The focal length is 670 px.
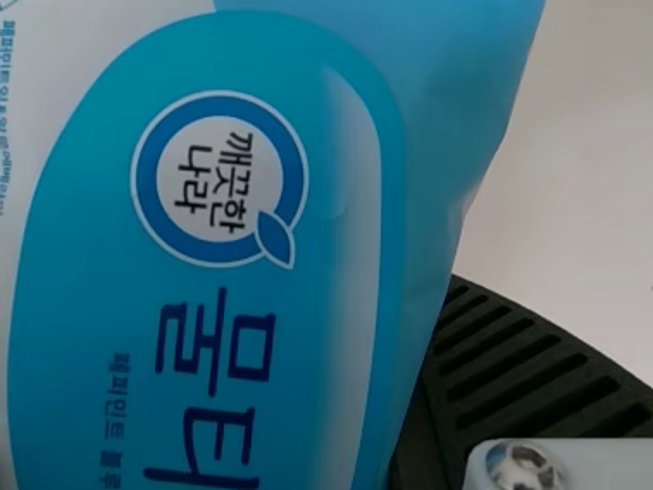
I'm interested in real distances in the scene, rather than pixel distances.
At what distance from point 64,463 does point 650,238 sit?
175mm

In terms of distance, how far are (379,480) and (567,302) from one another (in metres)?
0.135

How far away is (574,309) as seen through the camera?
203 millimetres

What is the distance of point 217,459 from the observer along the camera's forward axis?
0.079 metres

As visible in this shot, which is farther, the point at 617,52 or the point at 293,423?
the point at 617,52

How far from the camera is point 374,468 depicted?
0.083 metres

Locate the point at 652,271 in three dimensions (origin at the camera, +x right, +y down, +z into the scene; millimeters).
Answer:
(93, 7, 204)

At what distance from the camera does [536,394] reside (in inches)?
3.42

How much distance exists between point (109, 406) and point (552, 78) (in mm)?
147

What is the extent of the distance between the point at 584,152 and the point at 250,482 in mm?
144

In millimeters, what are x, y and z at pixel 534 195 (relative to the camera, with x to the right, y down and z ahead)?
(56, -14, 189)

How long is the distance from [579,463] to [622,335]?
0.152 m

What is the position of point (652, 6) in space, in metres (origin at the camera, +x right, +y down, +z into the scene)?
(0.083, -0.062, 0.179)

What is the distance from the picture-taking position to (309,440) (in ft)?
0.265

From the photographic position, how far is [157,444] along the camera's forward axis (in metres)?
0.078

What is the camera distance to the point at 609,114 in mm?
186

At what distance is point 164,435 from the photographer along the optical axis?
3.08 inches

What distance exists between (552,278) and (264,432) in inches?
5.46

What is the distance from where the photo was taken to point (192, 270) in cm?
7.6
